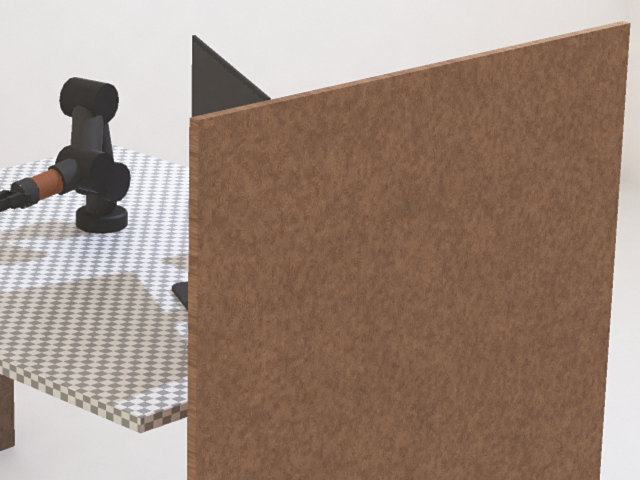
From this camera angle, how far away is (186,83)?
7279 millimetres

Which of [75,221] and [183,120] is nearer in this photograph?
[75,221]

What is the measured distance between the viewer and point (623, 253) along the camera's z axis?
24.930 feet

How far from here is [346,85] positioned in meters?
3.683

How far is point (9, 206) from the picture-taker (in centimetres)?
439.5

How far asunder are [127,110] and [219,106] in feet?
9.890

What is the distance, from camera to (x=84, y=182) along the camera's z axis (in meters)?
4.487

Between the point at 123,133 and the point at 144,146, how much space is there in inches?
3.72

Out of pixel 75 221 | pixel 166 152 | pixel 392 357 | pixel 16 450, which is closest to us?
pixel 392 357

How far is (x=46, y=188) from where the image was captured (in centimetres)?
444.4

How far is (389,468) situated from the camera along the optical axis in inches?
157.01

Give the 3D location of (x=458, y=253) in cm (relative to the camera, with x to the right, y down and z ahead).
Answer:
(24.6, 2.4, 399.0)

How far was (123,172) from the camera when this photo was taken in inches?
183.51

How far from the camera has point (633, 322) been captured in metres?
6.938

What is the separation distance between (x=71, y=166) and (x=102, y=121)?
5.44 inches

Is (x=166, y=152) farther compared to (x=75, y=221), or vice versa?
(x=166, y=152)

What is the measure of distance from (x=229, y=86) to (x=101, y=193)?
2.025 feet

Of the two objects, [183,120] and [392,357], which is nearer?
[392,357]

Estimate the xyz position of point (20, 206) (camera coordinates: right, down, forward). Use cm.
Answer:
(-58.5, -6.5, 439.9)

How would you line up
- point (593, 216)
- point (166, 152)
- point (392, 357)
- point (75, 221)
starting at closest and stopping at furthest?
point (392, 357)
point (593, 216)
point (75, 221)
point (166, 152)

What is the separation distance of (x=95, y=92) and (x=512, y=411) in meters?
1.072

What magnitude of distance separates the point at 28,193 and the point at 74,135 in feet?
0.610

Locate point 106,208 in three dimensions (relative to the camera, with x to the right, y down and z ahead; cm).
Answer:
(-44.3, -6.5, 466.6)
